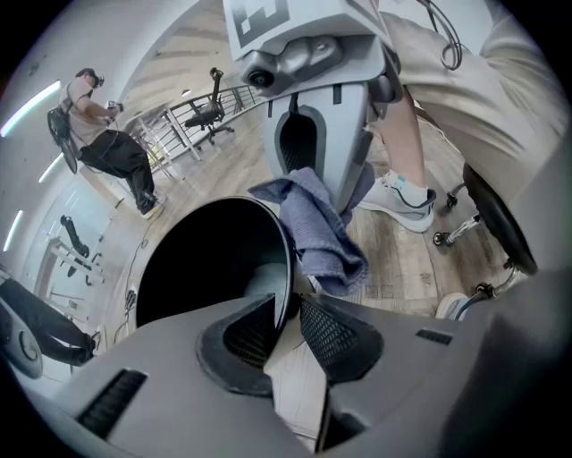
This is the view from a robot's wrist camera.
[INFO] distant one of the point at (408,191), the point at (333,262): The point at (408,191)
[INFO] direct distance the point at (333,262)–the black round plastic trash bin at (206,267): 22.7 cm
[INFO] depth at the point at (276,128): 10.1 cm
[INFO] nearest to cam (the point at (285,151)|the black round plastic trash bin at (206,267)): The point at (285,151)
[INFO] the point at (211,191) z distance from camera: 75.3 cm
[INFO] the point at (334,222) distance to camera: 8.8 cm
